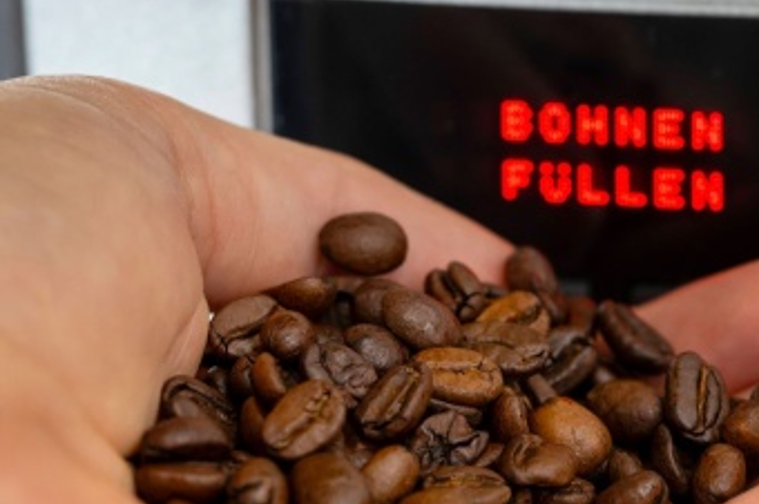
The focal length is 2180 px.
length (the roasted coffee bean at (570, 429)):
1.4 centimeters
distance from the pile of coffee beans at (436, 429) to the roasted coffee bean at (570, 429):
1.8 centimeters
